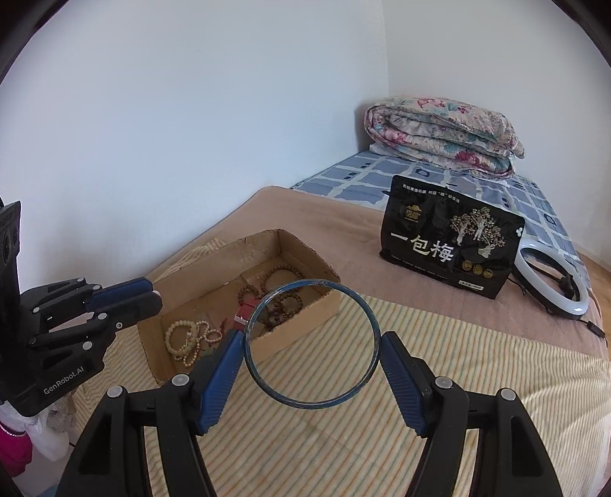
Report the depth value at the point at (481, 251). Estimated at 12.2 inches.
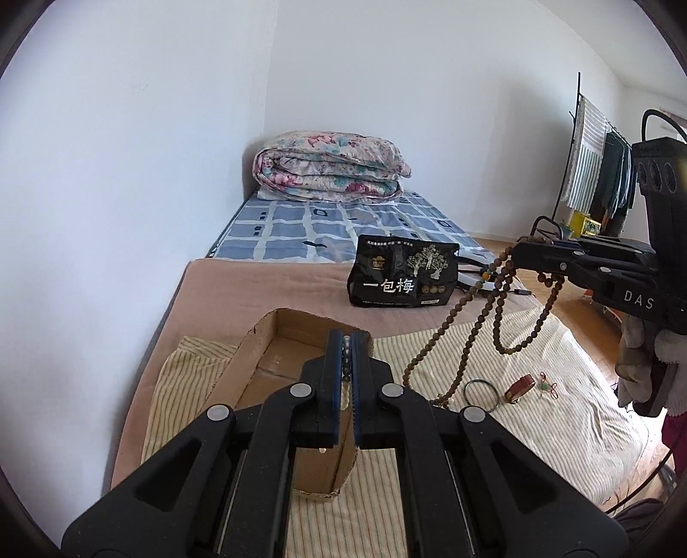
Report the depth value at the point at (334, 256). Estimated at 29.4 inches.
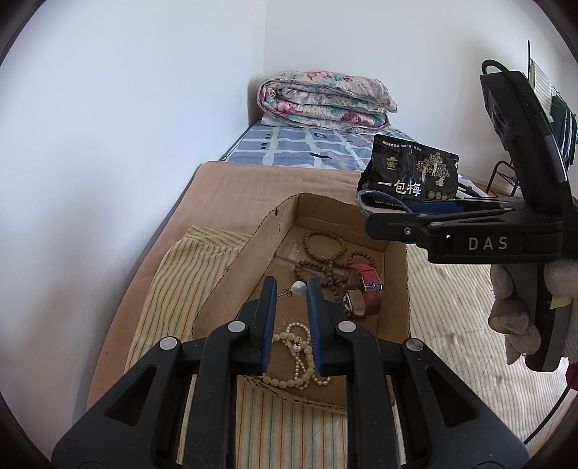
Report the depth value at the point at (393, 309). Estimated at 8.4 inches.
